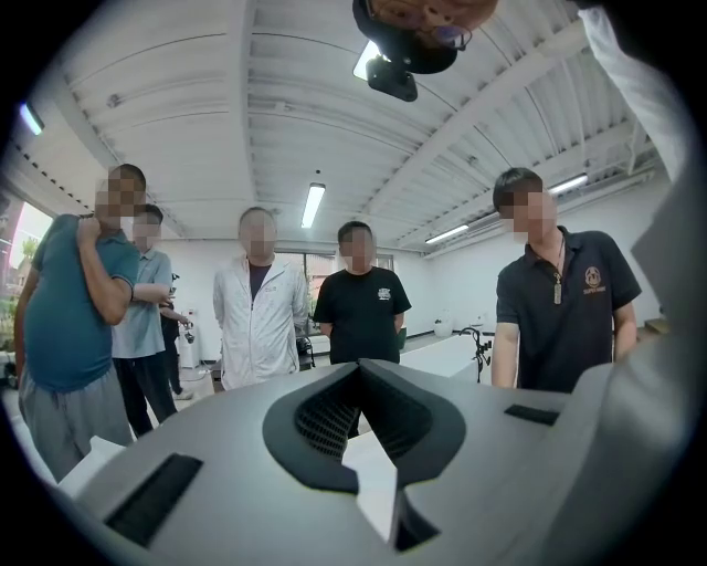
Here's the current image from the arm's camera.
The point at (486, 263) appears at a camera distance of 3.30 m.
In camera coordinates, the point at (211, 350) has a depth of 2.61 m.
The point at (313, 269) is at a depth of 3.84 m.
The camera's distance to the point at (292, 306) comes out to 0.82 m.
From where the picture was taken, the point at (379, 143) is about 1.46 m away.
